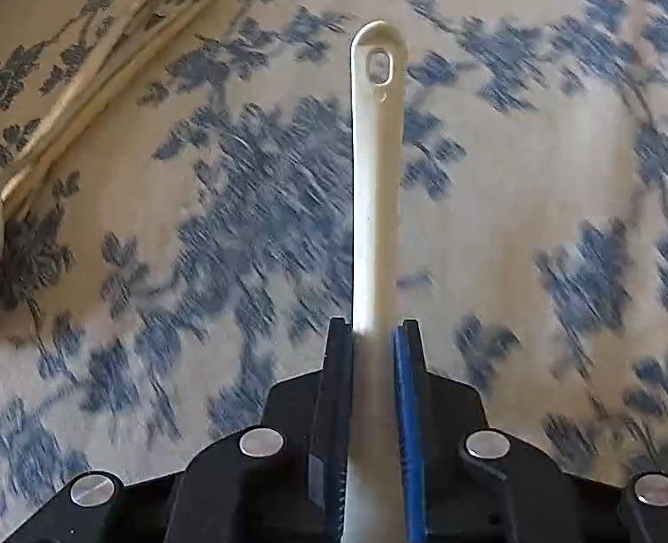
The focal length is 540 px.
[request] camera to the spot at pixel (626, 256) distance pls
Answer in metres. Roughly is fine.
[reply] 0.15
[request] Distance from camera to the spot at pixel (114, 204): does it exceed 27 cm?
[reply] No.
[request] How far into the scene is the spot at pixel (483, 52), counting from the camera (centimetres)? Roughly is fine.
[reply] 18
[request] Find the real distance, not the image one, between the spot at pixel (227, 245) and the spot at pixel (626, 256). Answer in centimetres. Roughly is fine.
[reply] 12
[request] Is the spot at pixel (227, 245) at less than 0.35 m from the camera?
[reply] Yes.
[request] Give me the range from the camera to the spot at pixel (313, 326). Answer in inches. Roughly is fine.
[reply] 6
